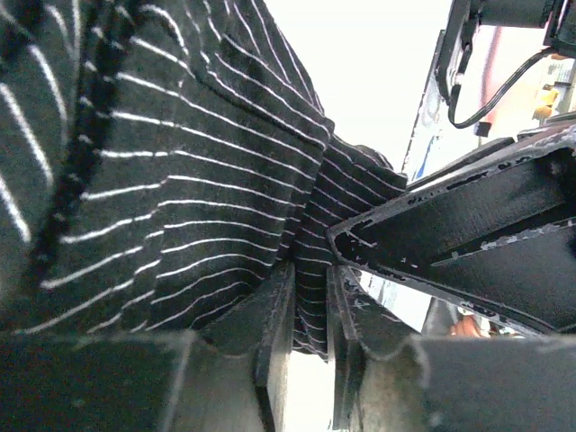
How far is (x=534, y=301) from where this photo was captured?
0.12 m

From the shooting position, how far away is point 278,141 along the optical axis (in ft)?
0.35

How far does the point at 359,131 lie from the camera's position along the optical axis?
7.89 inches

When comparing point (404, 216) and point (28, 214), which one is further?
point (404, 216)

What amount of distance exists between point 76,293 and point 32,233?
0.01 meters

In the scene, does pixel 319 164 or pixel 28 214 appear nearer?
pixel 28 214

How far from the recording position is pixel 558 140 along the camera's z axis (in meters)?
0.10

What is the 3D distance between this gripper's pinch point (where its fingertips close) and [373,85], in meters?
0.11

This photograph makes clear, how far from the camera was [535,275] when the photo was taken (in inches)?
4.66

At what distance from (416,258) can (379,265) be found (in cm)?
1.3

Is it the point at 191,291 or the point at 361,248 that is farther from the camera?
the point at 361,248

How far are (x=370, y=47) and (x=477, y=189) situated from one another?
0.329 feet

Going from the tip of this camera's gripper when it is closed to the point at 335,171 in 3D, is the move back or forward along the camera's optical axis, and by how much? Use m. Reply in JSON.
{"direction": "back", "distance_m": 0.018}

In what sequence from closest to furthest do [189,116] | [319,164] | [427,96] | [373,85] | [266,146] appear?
[189,116], [266,146], [319,164], [373,85], [427,96]

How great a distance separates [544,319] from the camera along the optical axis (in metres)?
0.12

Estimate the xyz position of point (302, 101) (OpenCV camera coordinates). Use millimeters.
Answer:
(4, -32, 109)

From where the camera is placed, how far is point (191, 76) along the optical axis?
75mm

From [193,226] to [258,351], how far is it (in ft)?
0.11

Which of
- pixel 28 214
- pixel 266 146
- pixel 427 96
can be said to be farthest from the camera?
pixel 427 96

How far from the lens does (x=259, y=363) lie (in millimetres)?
68

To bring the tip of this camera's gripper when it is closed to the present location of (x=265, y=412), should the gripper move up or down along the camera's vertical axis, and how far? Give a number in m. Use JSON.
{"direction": "down", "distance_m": 0.017}

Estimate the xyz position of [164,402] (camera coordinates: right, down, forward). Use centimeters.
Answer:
(-1.1, 1.6, 3.4)

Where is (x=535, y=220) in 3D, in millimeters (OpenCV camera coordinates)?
(76, 1, 113)

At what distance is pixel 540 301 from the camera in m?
0.12

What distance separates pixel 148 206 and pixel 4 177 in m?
0.02

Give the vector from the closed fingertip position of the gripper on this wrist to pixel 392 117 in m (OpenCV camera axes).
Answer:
(0.058, -0.084, 0.098)
